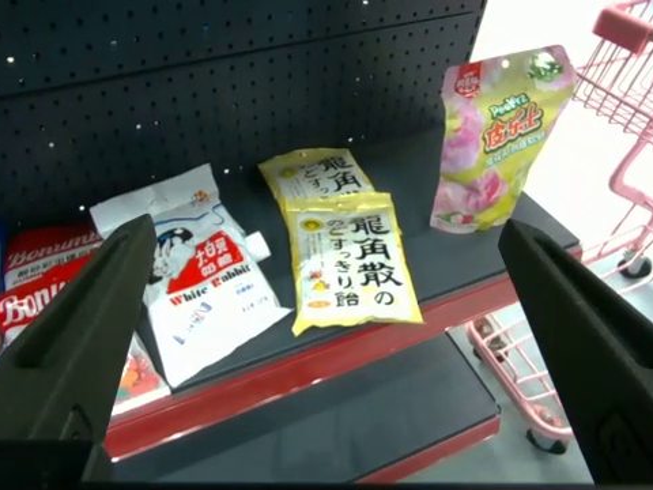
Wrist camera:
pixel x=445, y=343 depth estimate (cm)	89.4
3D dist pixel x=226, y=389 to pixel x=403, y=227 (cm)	28.7
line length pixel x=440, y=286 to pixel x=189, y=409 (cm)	29.1
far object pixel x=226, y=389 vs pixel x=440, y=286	pixel x=440, y=286
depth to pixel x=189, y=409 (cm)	40.6
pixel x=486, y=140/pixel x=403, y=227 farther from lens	pixel x=403, y=227
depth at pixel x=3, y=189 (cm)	48.5
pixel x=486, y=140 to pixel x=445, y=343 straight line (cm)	51.2
